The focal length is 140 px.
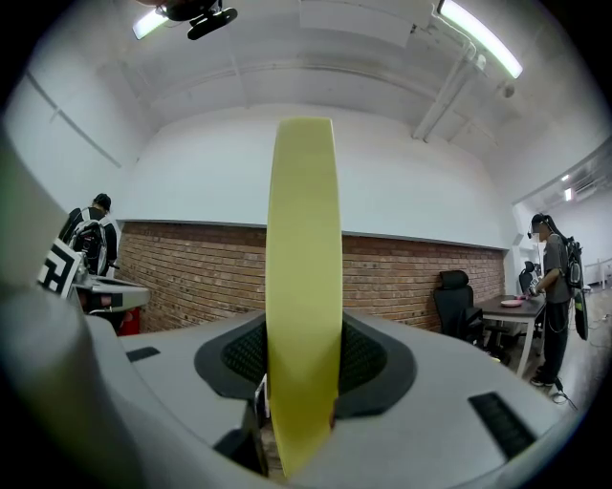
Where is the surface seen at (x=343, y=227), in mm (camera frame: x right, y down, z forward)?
(268, -99, 1011)

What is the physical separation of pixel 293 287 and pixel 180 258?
1.479 m

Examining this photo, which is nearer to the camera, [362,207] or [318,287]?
[318,287]

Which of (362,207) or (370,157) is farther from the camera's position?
(370,157)

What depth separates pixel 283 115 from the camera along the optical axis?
1327 mm

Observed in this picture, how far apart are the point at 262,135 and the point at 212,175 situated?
0.636m

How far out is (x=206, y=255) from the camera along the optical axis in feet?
3.496

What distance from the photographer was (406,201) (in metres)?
1.098

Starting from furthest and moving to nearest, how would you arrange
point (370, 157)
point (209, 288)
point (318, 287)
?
1. point (370, 157)
2. point (209, 288)
3. point (318, 287)

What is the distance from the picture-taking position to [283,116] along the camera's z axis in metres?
1.322

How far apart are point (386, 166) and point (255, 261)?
1451 millimetres

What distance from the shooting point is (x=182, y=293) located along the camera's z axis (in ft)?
3.189

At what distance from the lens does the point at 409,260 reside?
1104 millimetres

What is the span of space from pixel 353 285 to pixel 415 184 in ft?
3.718

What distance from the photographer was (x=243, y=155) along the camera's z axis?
115.6cm

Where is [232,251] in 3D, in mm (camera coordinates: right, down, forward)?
(-589, 81, 1082)

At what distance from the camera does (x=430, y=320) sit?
3.179 ft

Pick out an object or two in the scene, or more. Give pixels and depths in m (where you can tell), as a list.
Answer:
- folder [304, 238]: 0.095 m
- black chair [453, 301]
